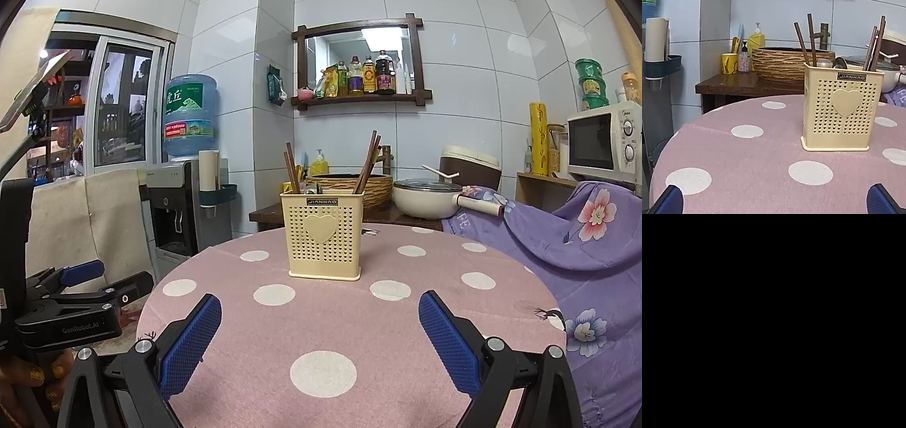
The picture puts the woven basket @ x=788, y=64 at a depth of 89 centimeters.
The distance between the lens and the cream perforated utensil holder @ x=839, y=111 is 39 centimeters.
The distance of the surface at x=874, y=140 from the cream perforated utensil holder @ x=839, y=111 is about 14 centimeters.
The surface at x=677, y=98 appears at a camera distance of 103 centimeters.
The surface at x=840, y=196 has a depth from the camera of 29 centimeters.
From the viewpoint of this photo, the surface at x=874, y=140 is 46 centimeters away.
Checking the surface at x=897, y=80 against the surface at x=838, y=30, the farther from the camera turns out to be the surface at x=838, y=30.
